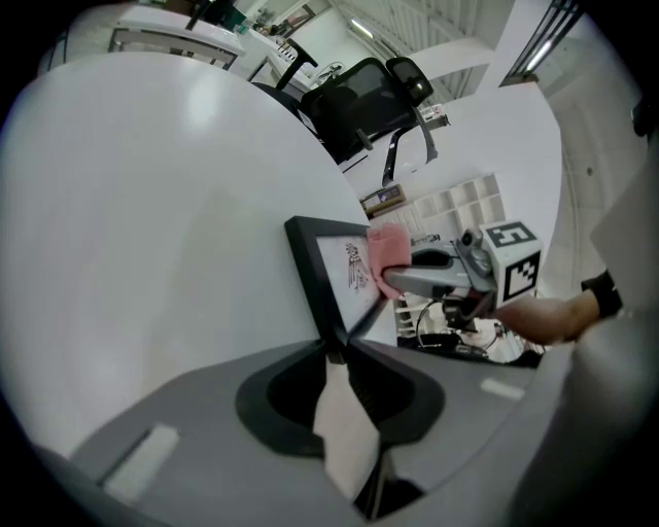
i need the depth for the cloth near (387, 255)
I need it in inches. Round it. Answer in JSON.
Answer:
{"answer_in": 7}
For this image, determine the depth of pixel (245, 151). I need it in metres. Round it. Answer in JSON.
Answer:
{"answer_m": 0.10}
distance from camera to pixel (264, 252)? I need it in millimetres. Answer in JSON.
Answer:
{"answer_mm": 97}
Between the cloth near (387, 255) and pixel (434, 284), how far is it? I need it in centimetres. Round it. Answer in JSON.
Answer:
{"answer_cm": 6}
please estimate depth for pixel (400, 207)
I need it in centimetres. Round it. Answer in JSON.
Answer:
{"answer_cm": 172}
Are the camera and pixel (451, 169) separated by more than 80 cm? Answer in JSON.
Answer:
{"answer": true}
